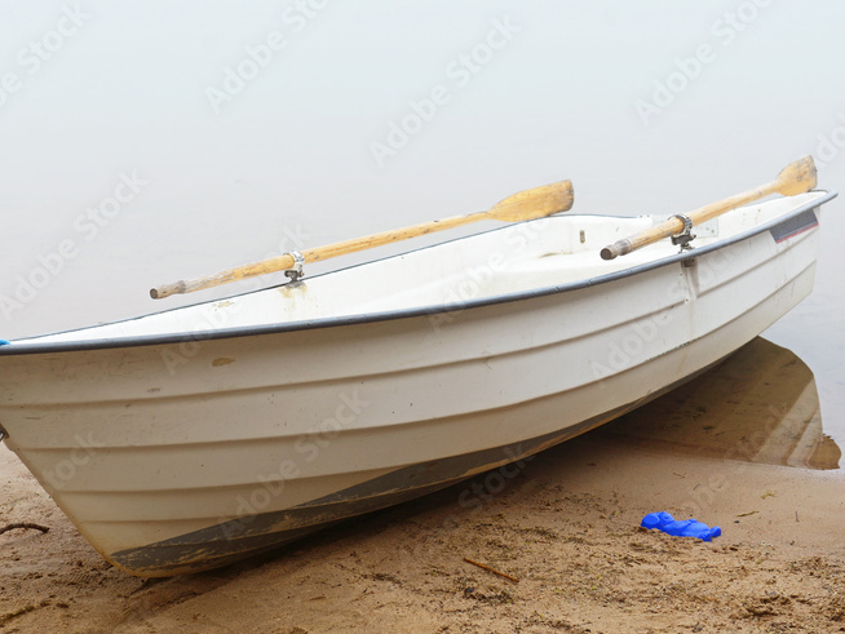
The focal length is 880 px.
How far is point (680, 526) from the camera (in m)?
3.279
